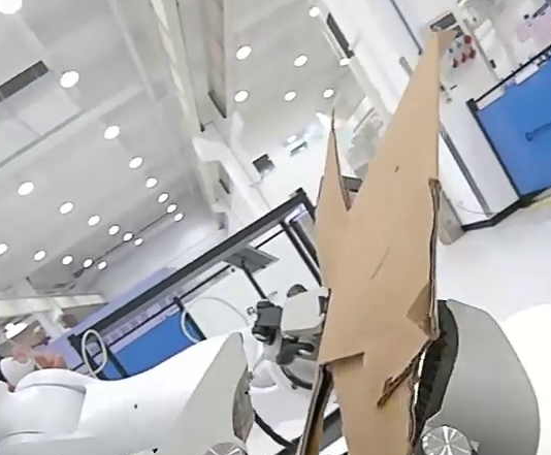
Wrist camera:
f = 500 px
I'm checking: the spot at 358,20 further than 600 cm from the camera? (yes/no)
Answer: No.
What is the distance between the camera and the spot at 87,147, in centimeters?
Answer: 621.7 cm.
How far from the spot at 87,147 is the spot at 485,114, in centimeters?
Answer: 435.5 cm.
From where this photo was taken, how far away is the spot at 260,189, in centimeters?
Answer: 568.6 cm.
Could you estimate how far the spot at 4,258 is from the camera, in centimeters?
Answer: 595.2 cm.
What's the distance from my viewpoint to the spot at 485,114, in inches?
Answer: 158.1 in.
